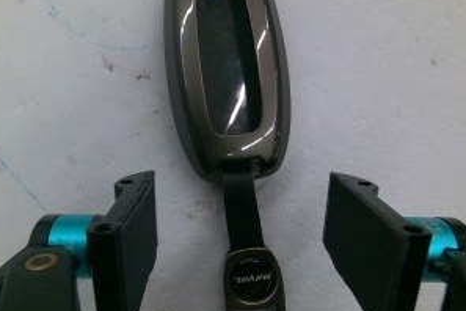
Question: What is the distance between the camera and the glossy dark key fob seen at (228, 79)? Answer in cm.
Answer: 11.5 centimetres

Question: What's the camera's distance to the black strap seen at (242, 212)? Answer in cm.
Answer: 11.7 centimetres

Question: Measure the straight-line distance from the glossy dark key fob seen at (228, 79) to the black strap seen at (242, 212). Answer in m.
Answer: 0.045 metres

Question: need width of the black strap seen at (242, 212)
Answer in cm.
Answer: 1.1 centimetres

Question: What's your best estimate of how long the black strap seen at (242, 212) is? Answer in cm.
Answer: 2.9 centimetres

